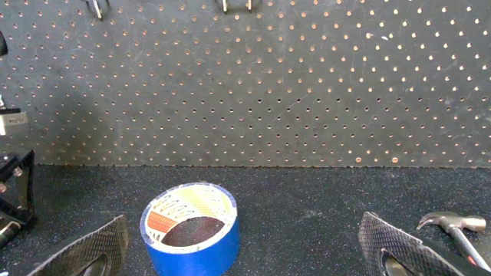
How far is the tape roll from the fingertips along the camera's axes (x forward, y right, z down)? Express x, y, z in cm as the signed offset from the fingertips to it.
(19.8, -6.5, 6.3)
